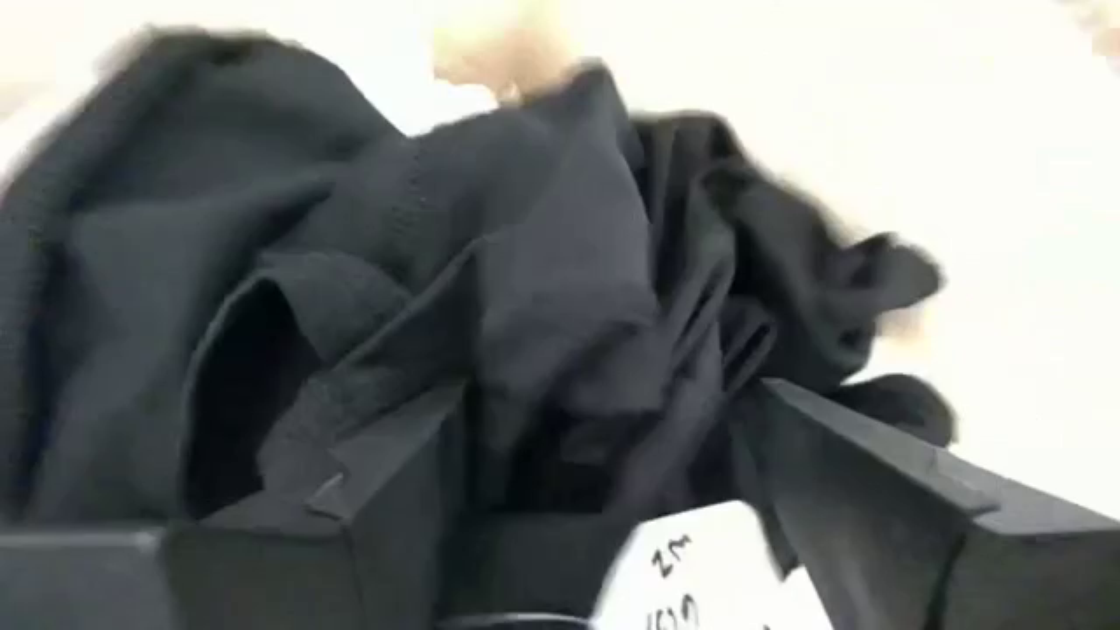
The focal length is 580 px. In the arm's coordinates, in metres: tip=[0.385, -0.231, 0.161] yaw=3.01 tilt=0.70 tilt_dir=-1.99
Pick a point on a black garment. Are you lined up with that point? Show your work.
Black garment: at (524, 263)
Going straight down, the gripper lands at: (617, 414)
Offset right in the picture ≈ -0.022 m
Offset up in the picture ≈ 0.021 m
Picture right, in the arm's axes = (cos(yaw), sin(yaw)) = (cos(3.01), sin(3.01)) = (-0.991, 0.131)
Picture up, in the arm's axes = (-sin(yaw), cos(yaw)) = (-0.131, -0.991)
Move = offset right * picture right + offset up * picture up = -0.022 * (-0.991, 0.131) + 0.021 * (-0.131, -0.991) = (0.019, -0.024) m
Target = tip + move = (0.385, -0.231) + (0.019, -0.024) = (0.404, -0.255) m
Distance to move = sqrt(0.019^2 + (-0.024)^2) = 0.031 m
Lined up (within 0.02 m)? 0.031 >= 0.02, so no
